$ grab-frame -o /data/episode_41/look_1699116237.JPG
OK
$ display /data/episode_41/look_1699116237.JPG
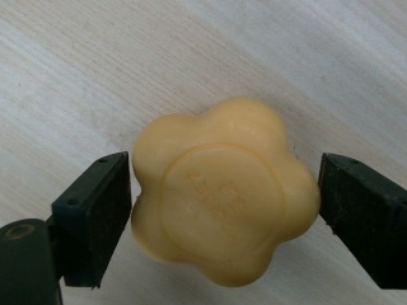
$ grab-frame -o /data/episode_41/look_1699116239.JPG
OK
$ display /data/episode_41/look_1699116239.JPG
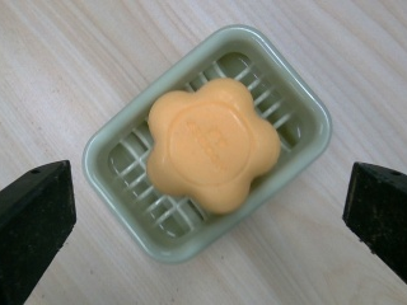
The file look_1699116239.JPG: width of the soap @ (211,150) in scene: 5.9cm
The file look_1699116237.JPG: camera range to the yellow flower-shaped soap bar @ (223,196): 7.7cm
